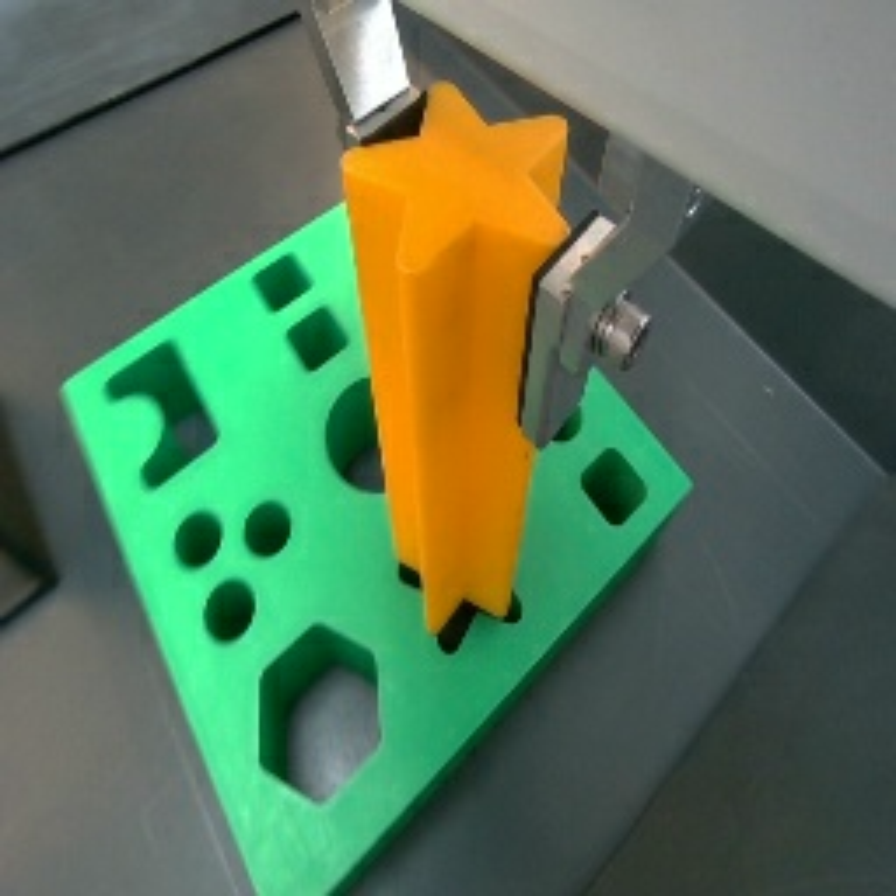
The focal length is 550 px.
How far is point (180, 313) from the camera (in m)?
0.299
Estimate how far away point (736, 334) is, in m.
0.367
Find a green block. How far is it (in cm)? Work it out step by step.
Position in the image: (222, 439)
Opposite edges: (120, 351), (506, 702)
Apparent size = sqrt((506 - 120)**2 + (702 - 351)**2) = 522 px
Actual size ~ 23.7 cm
Depth = focal length * actual size / apparent size = 550 * 23.7 / 522 = 25.0 cm
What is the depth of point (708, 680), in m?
0.277
